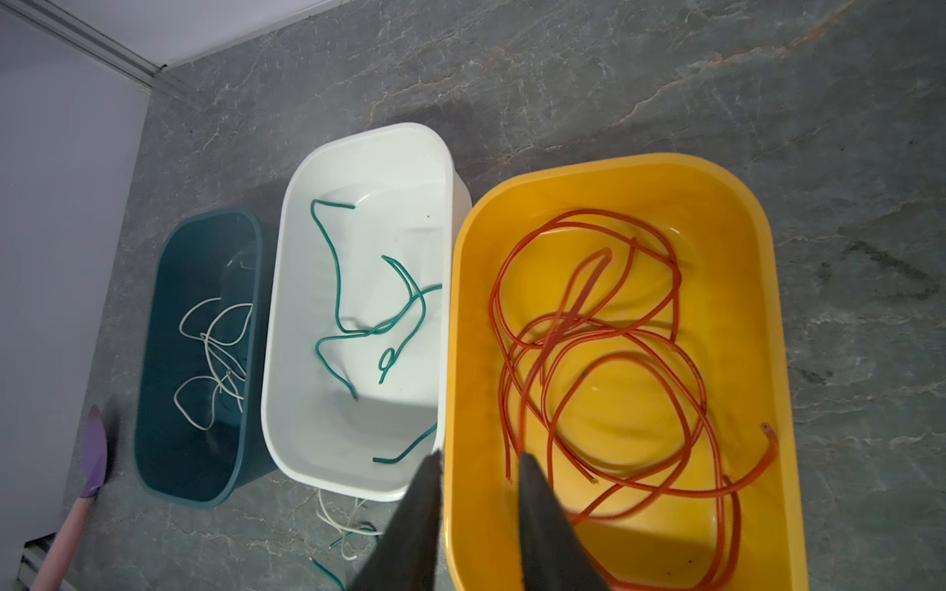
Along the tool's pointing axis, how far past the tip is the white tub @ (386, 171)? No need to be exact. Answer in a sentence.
For the fingertips to be even with the white tub @ (386, 171), the arm must advance 239 mm.

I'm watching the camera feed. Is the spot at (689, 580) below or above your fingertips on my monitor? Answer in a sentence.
The spot at (689, 580) appears below the fingertips in the image.

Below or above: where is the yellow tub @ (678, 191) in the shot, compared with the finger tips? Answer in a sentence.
In the shot, the yellow tub @ (678, 191) is above the finger tips.

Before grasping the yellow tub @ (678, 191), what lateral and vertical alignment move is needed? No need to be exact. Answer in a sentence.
The end effector points straight at the yellow tub @ (678, 191) after shifting 115 mm to the right and 47 mm up.

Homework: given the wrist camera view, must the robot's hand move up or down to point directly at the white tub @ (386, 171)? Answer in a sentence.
To line up on the white tub @ (386, 171), the camera view shows the gripper should go up.

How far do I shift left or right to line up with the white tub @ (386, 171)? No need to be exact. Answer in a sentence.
The horizontal offset in the image from the tool tip to the white tub @ (386, 171) is 77 mm to the left.

